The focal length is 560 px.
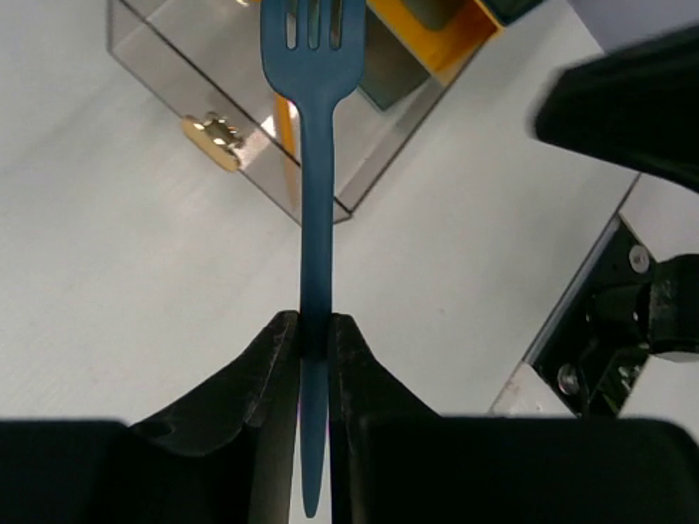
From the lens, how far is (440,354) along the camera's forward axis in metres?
0.48

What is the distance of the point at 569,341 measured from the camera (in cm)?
53.9

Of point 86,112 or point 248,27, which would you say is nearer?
point 86,112

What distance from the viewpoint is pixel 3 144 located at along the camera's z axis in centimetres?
34.9

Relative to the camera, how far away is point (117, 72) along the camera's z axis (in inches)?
15.23

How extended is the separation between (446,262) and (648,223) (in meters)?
0.28

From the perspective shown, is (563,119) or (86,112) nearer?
(563,119)

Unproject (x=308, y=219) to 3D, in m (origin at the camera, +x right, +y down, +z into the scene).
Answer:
(-0.009, -0.010, 0.128)

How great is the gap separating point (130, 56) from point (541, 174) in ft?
1.33

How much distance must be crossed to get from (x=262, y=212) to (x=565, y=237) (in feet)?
1.03

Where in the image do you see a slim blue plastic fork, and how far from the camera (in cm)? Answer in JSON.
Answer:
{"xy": [313, 82], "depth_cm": 11.8}

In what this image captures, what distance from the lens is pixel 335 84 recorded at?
119 mm

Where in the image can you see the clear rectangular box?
(163, 46)

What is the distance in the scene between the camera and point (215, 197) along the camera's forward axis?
40.7cm

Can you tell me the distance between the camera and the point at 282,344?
11.7 cm

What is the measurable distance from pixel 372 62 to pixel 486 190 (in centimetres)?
16.5

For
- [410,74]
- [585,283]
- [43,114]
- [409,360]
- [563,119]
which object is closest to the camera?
[563,119]

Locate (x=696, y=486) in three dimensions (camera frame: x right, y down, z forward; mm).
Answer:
(20, 13, 32)

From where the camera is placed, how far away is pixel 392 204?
1.559ft
